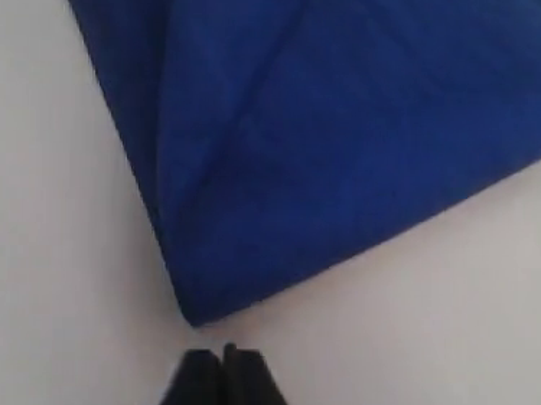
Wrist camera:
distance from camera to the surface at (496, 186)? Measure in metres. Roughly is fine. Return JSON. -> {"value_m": 0.37}
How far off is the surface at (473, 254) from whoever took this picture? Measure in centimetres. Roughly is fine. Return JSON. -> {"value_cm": 35}
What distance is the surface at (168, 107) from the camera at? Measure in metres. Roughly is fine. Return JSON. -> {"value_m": 0.30}
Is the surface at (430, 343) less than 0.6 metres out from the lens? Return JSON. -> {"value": true}
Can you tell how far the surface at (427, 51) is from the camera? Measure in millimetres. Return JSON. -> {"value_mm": 380}
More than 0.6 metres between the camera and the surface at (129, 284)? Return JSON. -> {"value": false}
